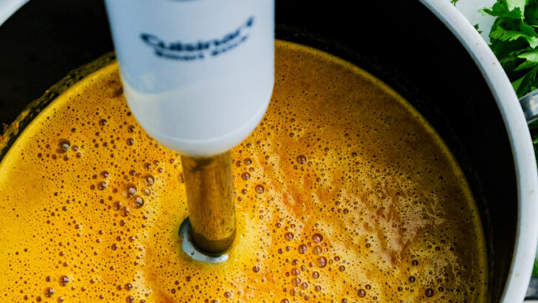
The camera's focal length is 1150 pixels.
Where along the depth axis is the blender metal shaft, counting from the camera? Reply in plain English.
57.3 centimeters, roughly.
To pick up the blender metal shaft, how wide is it across? Reply in plain English.
roughly 2.3 centimeters
